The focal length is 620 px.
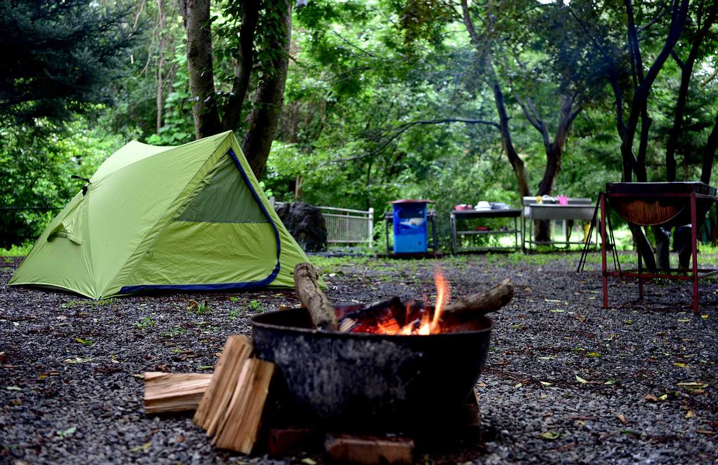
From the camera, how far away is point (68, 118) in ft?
34.1

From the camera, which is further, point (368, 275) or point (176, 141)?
point (176, 141)

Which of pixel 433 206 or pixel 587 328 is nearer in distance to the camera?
pixel 587 328

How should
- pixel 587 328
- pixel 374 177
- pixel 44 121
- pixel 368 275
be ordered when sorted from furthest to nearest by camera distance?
pixel 374 177 → pixel 44 121 → pixel 368 275 → pixel 587 328

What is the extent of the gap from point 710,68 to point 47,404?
16111 mm

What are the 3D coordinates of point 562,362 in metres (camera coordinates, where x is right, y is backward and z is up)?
(1.18, -3.59, -0.75)

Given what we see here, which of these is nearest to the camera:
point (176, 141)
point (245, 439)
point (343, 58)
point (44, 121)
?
point (245, 439)

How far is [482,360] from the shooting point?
2297 millimetres

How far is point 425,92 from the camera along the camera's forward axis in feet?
55.2

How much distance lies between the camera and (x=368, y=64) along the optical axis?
42.4 ft

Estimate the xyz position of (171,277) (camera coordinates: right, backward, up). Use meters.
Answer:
(-1.80, -5.96, -0.43)

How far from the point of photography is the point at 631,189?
5.29 m

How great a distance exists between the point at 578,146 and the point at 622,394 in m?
16.5

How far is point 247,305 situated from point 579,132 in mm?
13415

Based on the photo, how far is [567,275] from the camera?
8.52 meters

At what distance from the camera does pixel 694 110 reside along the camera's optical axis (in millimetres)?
12945

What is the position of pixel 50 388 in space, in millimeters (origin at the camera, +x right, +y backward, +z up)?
(-1405, -2832, -711)

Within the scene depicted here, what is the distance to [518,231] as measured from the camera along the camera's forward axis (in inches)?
531

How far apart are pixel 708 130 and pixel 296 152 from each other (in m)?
9.69

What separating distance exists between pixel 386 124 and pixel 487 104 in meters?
6.41

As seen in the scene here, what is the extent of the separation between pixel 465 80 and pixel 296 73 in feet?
12.9

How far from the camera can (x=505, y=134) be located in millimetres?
14789

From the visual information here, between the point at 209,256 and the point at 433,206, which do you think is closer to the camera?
the point at 209,256
